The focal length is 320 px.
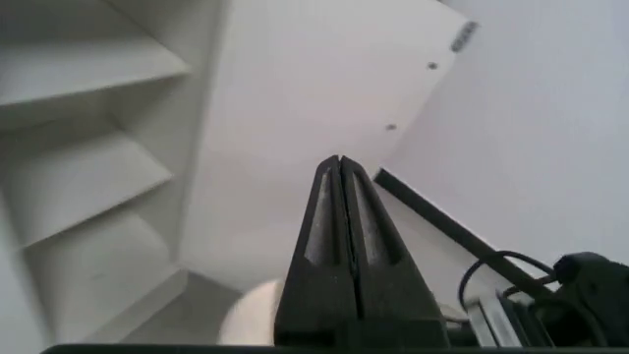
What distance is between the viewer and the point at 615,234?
0.873m

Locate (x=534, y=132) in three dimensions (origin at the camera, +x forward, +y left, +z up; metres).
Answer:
(1.001, -0.712, 0.154)

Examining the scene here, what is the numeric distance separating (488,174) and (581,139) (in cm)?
26.9

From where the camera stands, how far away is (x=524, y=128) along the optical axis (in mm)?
1008

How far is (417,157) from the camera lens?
1042 millimetres

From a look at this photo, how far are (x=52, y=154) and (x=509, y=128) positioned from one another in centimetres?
117.0

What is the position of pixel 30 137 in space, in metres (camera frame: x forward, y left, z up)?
(0.403, 0.357, 0.055)

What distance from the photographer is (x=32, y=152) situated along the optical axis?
15.25 inches

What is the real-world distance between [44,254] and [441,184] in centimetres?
101.8

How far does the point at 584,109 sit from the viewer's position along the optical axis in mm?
880

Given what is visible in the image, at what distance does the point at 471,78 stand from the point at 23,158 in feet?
3.403

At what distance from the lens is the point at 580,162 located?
3.148ft

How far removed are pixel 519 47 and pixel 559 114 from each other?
23.8 centimetres

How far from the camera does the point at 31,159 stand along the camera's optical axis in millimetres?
379

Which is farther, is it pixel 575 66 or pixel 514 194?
pixel 514 194

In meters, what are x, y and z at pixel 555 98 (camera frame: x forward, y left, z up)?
(0.936, -0.733, 0.244)

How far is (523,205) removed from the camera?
1073 mm

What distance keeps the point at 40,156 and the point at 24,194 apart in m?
0.069

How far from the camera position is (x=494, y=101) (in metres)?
1.011
